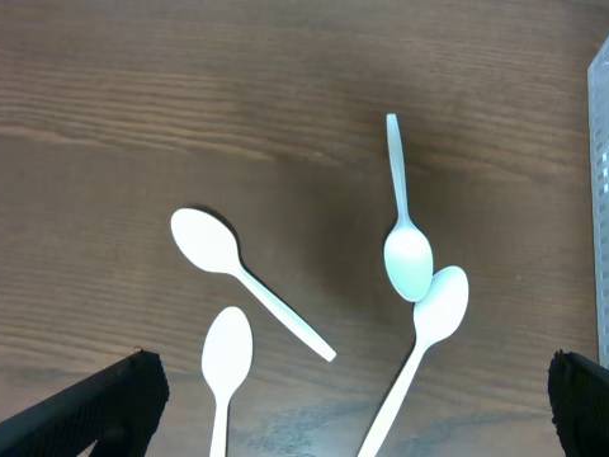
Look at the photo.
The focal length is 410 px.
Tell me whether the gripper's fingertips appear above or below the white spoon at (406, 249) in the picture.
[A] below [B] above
A

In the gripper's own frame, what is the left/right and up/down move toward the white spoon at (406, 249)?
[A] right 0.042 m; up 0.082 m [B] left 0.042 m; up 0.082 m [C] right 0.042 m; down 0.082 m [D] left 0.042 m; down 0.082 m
C

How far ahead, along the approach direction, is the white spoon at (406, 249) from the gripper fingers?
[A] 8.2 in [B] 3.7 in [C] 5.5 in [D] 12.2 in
A

